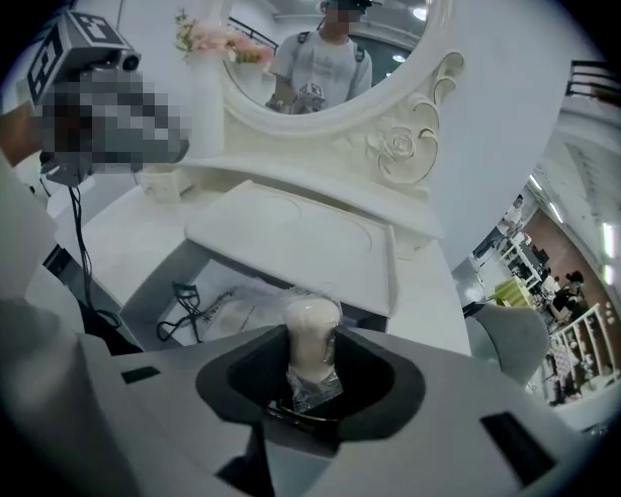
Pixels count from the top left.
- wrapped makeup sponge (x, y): [309, 329]
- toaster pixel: not found
